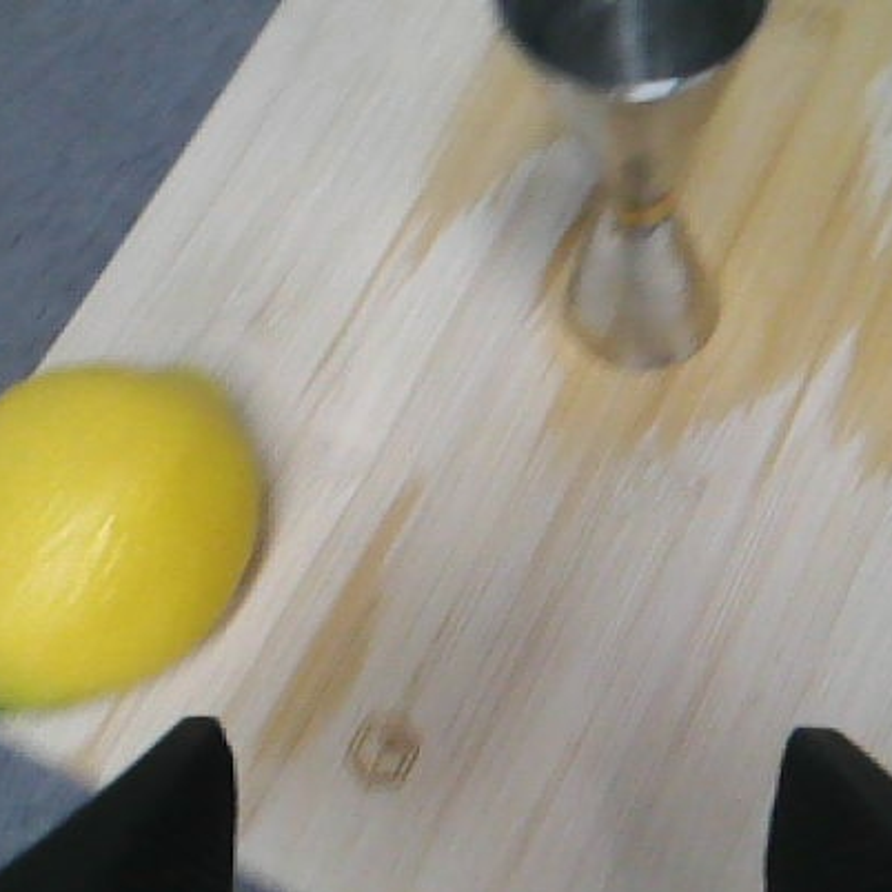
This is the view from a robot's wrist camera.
* **the lemon located at (x=94, y=515) horizontal offset from tool tip:** 3 in to the left.
* **the lemon located at (x=94, y=515) approach-axis distance ahead of gripper:** 4 in.
